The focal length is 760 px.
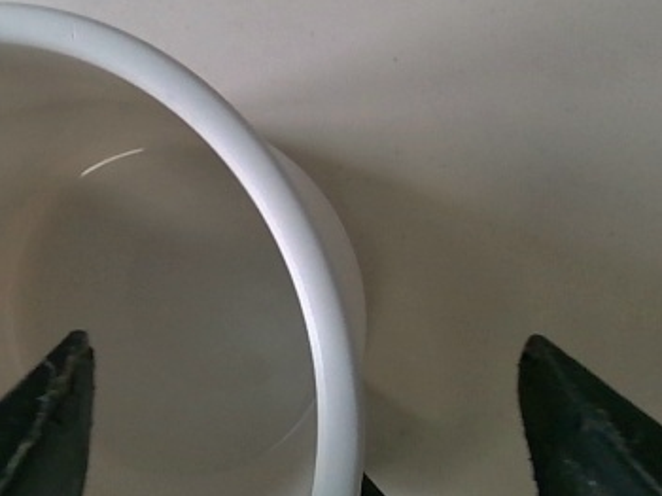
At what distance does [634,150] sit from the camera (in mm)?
162

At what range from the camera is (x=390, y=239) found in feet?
0.546

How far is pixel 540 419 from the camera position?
98 mm

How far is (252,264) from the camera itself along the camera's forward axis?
6.62 inches

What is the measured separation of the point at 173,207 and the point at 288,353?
0.042 m

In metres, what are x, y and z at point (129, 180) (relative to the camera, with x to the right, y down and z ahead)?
(-0.047, -0.016, 0.170)

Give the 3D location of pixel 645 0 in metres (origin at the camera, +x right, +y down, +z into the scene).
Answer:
(0.065, -0.052, 0.161)

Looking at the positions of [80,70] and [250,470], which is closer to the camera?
[80,70]

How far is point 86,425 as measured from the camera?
95mm

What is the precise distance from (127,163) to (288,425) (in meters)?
0.069

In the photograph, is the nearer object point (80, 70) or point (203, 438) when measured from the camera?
point (80, 70)

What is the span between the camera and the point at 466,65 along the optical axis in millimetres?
164

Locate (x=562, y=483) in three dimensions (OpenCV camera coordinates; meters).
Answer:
(0.026, 0.027, 0.093)

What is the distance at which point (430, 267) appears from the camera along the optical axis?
0.166 m

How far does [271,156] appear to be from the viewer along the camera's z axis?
82mm

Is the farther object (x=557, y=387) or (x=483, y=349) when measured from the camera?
(x=483, y=349)

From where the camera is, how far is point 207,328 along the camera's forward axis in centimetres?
16.9

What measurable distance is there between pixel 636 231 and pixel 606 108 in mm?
26

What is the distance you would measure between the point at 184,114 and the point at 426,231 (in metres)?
0.093

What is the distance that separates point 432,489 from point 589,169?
0.075m

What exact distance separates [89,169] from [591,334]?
0.378 feet
